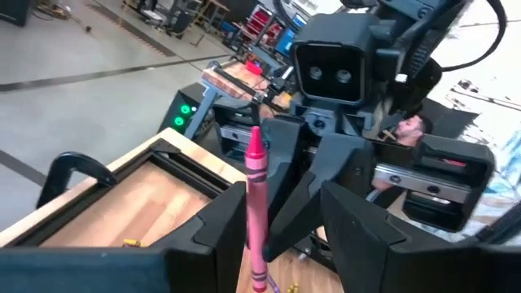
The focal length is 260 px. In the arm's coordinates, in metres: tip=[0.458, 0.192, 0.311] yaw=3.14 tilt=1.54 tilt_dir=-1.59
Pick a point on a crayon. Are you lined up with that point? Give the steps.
Crayon: at (256, 158)
Where the gripper would land if it went straight down: (263, 226)
Error right in the image ≈ -0.018 m
Error up in the image ≈ 0.001 m
Image right, in the arm's axes = (cos(yaw), sin(yaw)) = (cos(3.14), sin(3.14)) = (-1.000, 0.002)
Image up, in the arm's axes = (-sin(yaw), cos(yaw)) = (-0.002, -1.000)
Move = error right × image right + error up × image up = -0.018 × (-1.000, 0.002) + 0.001 × (-0.002, -1.000) = (0.018, -0.001) m
Goal = tip + move = (0.458, 0.192) + (0.018, -0.001) = (0.476, 0.191) m
Length of the move = √(0.018² + (-0.001)²) = 0.018 m
Lined up (within 0.02 m)? 0.018 < 0.02, so yes
